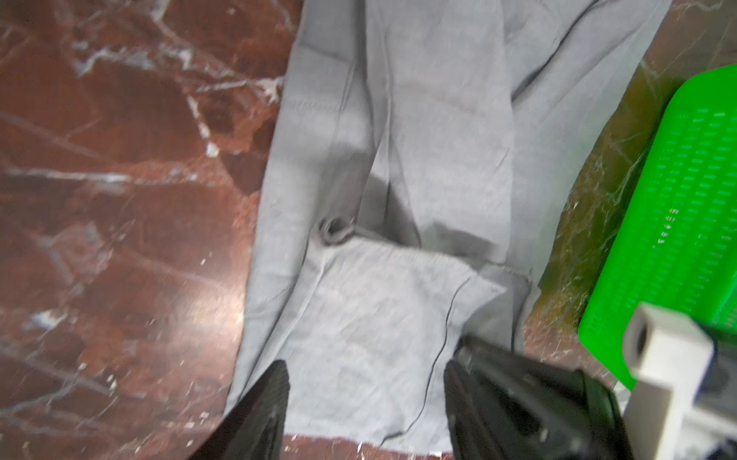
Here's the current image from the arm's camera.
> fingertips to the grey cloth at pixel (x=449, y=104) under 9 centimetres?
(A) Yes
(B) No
B
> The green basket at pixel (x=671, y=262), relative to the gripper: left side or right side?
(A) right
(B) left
A
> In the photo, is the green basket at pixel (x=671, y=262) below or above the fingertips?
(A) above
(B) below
A
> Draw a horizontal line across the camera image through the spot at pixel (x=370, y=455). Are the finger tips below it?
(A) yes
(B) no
B
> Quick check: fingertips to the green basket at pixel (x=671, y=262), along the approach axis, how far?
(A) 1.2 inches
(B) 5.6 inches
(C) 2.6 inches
B
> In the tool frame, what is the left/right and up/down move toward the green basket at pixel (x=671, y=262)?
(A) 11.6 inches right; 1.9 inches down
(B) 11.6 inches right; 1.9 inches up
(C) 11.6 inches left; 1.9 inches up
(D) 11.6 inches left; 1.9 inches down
A
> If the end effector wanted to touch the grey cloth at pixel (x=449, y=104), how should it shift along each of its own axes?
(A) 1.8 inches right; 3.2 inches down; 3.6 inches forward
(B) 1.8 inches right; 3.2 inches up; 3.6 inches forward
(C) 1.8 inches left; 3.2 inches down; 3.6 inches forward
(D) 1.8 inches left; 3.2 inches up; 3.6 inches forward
B
